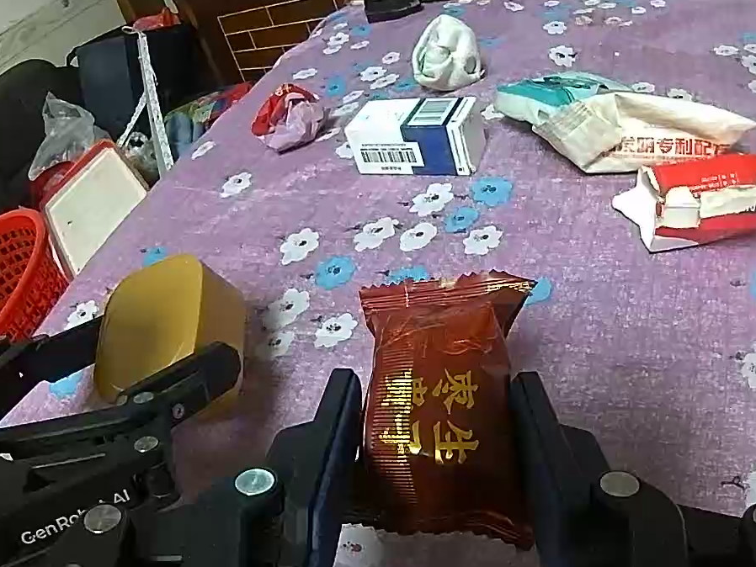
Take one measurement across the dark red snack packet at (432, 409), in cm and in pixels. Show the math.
Real span: about 3.0 cm
Endpoints: (365, 409), (509, 410)
Span in the image = sqrt((509 - 365)^2 + (410 - 409)^2) = 144 px
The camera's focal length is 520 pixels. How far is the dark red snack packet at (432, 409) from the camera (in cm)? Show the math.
Depth = focal length * real span / span in the image = 520 * 3.0 / 144 = 10.8 cm
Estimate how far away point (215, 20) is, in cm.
113.3
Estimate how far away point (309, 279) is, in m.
0.261
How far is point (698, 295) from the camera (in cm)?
19.8
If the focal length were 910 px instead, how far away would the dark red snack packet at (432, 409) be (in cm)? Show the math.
Depth = focal length * real span / span in the image = 910 * 3.0 / 144 = 19.0 cm
